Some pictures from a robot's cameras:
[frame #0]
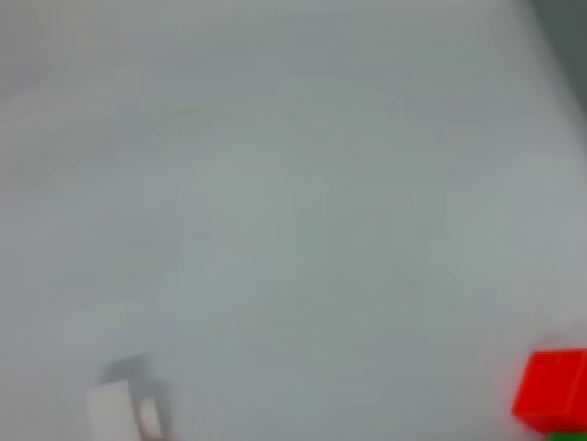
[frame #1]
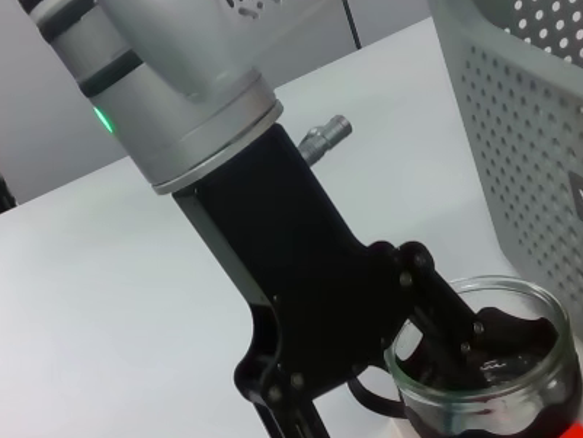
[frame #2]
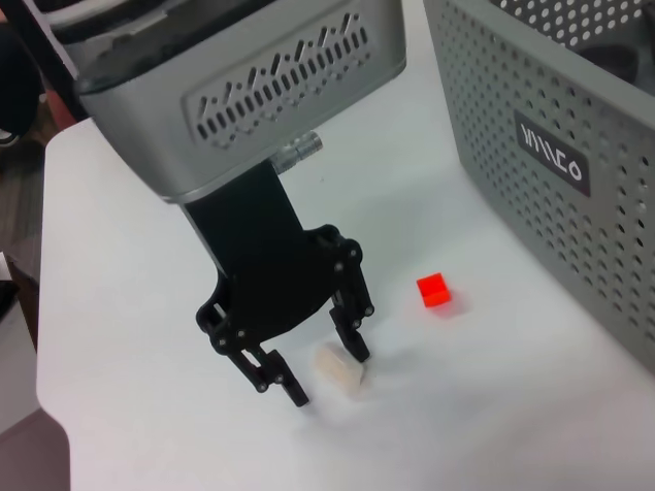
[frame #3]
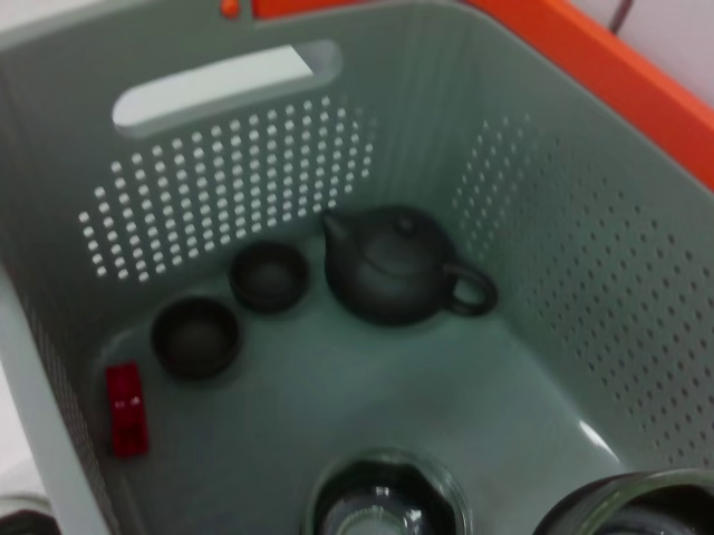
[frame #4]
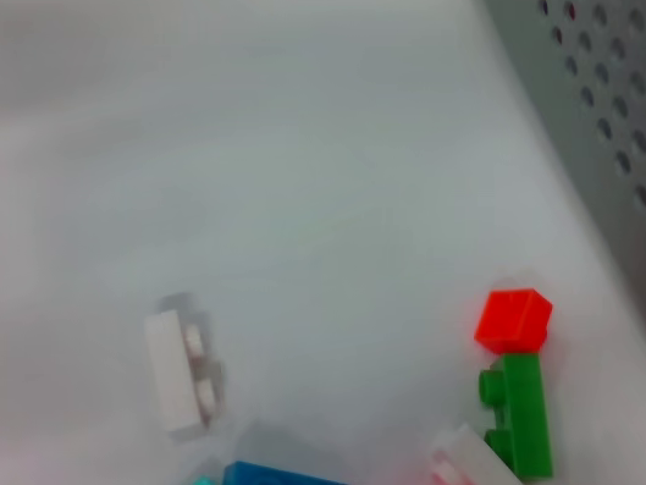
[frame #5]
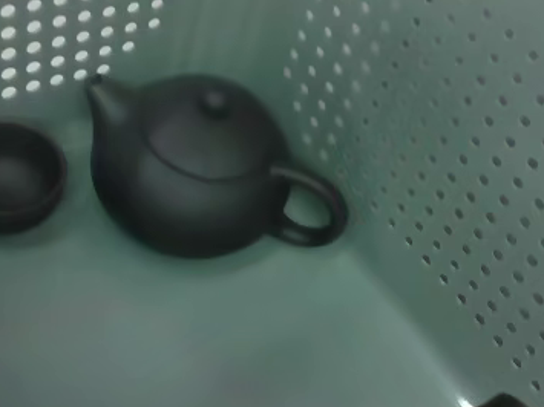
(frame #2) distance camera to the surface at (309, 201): 49 cm
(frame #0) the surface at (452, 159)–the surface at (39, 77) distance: 11 cm
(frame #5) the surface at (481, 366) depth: 36 cm
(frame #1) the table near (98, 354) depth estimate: 54 cm
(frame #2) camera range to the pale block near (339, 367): 37 cm
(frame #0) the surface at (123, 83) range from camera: 24 cm
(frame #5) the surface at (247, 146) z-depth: 36 cm
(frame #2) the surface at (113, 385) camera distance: 42 cm
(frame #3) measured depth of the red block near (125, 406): 35 cm
